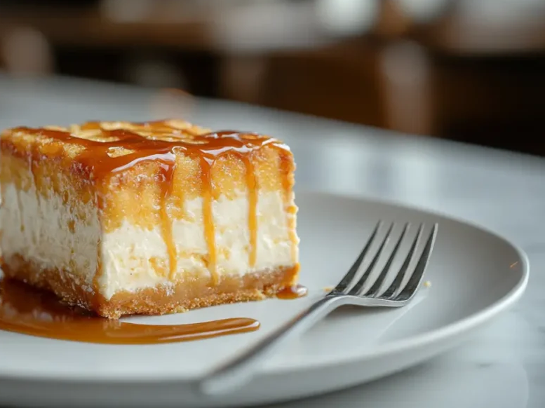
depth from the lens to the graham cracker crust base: 39.2 cm.
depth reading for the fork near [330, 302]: 35.0 cm.
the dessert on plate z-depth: 38.9 cm.
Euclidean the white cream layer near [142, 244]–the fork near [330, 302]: 6.7 cm.
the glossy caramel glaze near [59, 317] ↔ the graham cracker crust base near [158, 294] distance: 3.3 cm.
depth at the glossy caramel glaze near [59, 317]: 37.4 cm.
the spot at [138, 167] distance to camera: 38.2 cm.
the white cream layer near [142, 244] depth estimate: 39.0 cm.
